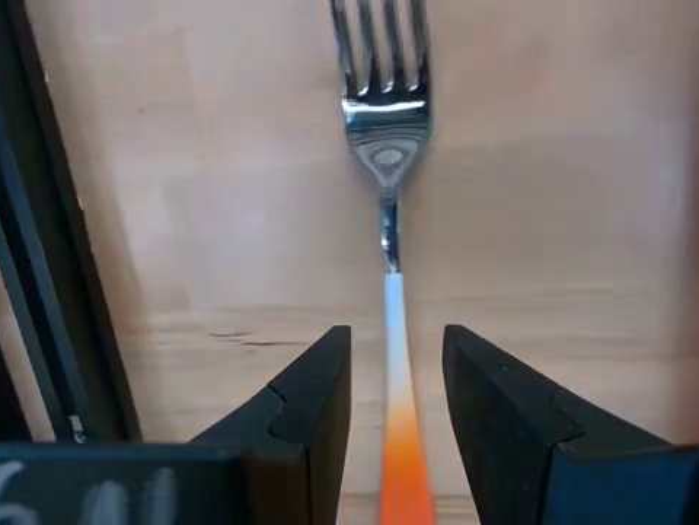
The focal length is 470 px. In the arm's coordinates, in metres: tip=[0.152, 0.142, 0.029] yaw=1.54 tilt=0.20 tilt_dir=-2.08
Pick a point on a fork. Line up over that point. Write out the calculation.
Fork: at (383, 104)
Where the gripper would land: (416, 291)
Offset right in the image ≈ -0.010 m
Offset up in the image ≈ 0.057 m
Image right, in the arm's axes = (cos(yaw), sin(yaw)) = (cos(1.54), sin(1.54)) = (0.031, 1.000)
Image up, in the arm's axes = (-sin(yaw), cos(yaw)) = (-1.000, 0.031)
Move = offset right × image right + offset up × image up = -0.010 × (0.031, 1.000) + 0.057 × (-1.000, 0.031) = (-0.057, -0.008) m
Target = tip + move = (0.152, 0.142) + (-0.057, -0.008) = (0.095, 0.134) m
Length of the move = √((-0.057)² + (-0.008)²) = 0.058 m
Lined up before the move (within 0.02 m)? 0.058 ≥ 0.02, so no
